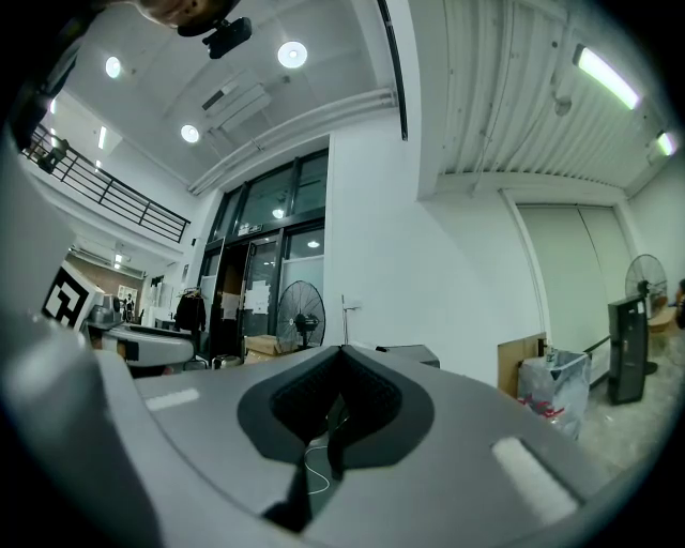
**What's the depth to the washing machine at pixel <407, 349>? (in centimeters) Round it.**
96

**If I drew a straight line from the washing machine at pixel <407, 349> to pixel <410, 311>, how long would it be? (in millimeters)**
496

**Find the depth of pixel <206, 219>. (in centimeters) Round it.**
339

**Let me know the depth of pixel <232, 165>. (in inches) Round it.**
129

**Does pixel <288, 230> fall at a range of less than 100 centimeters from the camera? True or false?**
False

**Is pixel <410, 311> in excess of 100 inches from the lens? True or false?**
False

